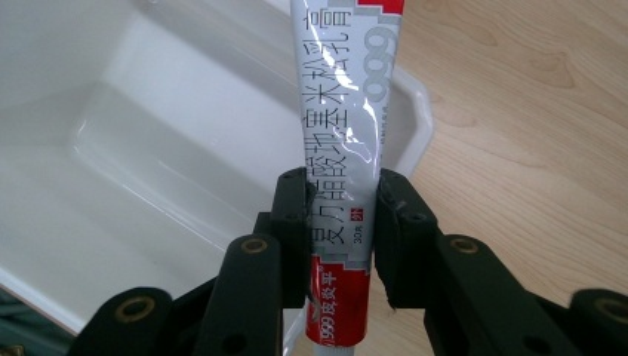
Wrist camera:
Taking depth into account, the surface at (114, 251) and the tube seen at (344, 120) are 20 cm apart.
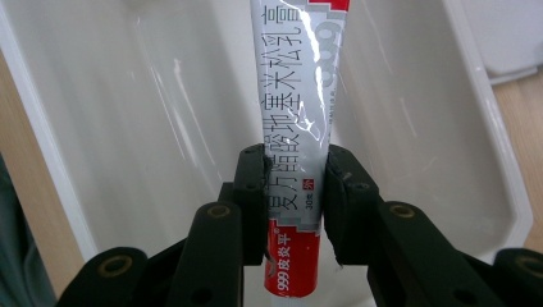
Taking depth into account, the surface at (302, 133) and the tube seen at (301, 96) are 1 cm apart.
